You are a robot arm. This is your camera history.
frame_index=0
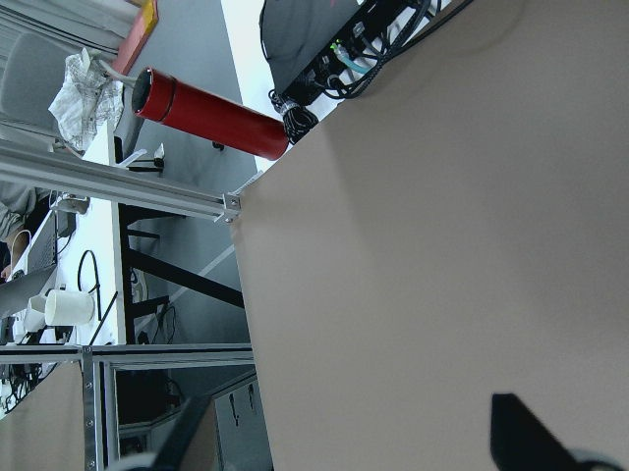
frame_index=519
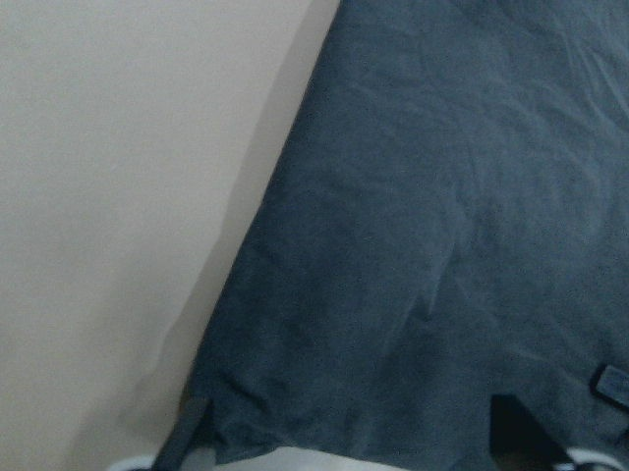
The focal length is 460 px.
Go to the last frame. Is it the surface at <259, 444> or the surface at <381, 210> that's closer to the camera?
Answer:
That would be the surface at <259, 444>.
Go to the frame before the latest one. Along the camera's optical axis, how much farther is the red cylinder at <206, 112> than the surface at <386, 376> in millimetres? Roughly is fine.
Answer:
About 150 mm further away.
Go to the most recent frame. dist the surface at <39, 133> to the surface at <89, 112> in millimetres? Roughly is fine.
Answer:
About 22 mm apart.
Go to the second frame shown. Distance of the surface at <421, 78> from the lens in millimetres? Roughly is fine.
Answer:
Around 278 mm.
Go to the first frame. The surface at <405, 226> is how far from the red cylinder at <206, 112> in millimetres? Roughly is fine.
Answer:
Estimated: 324 mm.
